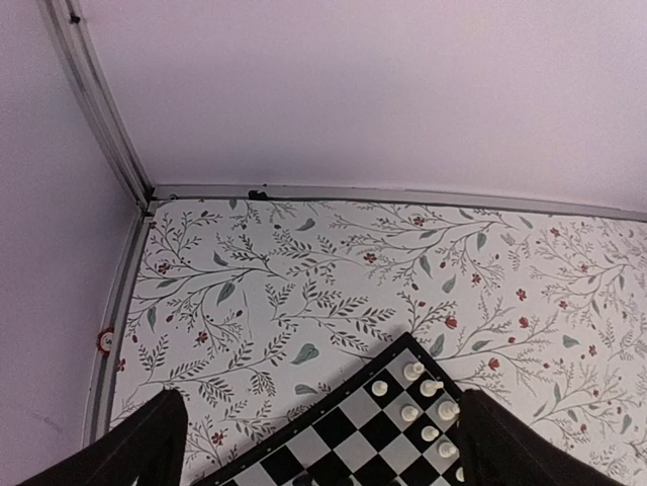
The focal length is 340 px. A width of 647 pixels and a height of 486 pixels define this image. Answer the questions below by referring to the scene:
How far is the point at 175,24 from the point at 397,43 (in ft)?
0.750

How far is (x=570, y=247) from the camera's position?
44.8cm

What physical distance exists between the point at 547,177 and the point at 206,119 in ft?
1.646

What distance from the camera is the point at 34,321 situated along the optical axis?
0.266 meters

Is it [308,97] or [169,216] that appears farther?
[169,216]

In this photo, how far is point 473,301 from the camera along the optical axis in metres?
0.398

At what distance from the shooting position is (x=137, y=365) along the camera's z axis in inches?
13.34

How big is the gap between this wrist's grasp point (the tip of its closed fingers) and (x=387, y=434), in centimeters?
25.7

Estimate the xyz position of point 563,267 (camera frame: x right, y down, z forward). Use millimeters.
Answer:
(362, 44, 427)

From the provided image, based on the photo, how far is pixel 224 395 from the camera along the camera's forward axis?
12.97 inches

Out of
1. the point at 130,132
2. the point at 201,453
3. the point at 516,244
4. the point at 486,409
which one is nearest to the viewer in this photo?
the point at 486,409

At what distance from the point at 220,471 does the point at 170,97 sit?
41.2cm

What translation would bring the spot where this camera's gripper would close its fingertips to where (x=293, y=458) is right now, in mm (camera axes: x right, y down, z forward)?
(-27, 159, 192)

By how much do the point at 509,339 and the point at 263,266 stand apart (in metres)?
0.318

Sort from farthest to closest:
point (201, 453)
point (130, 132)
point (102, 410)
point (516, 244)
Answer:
point (516, 244) > point (130, 132) > point (102, 410) > point (201, 453)

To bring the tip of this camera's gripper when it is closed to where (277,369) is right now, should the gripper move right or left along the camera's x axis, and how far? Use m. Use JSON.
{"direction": "left", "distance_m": 0.047}

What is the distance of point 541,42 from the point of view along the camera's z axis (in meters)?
0.281

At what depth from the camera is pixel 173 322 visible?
370 millimetres

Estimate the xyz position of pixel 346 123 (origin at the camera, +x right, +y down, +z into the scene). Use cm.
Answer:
(3.0, -13.8, 39.9)

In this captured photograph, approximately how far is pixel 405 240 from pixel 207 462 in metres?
0.355

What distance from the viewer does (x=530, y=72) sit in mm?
316

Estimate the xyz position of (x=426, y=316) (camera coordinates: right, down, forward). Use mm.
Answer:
(124, 92, 387)

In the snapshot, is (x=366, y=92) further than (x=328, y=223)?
No

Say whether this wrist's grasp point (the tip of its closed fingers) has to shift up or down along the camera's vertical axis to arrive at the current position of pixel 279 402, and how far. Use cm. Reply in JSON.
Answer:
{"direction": "down", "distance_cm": 11.9}

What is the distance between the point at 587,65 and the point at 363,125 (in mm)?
297

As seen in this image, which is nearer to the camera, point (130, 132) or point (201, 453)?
point (201, 453)

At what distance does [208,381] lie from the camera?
0.336 metres
